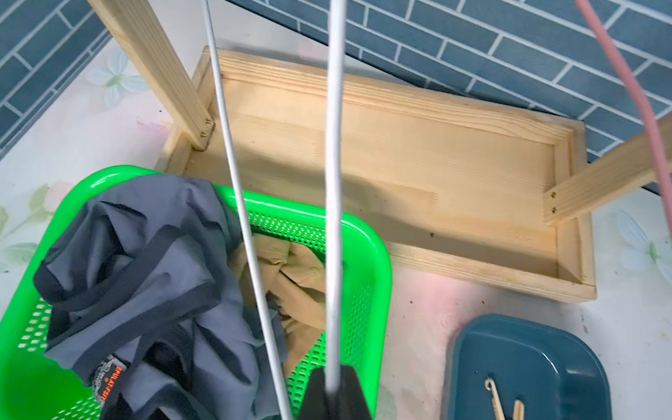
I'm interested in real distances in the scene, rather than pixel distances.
Pixel (638, 225) lies at a distance from pixel (569, 239) of about 0.134 m.
Along the camera's viewing axis, pixel (81, 102) is 0.532 m out.
Comparing how far pixel (519, 20) and pixel (638, 225) are from the camera, the farther is pixel (638, 225).
The camera is separated from pixel (526, 327) by 0.406 m.
The photo places pixel (569, 239) at a depth of 0.481 m.
The distance between the lens and pixel (212, 314) is 0.338 m.
Seen from the camera, pixel (559, 402) lies at a depth of 0.434 m.
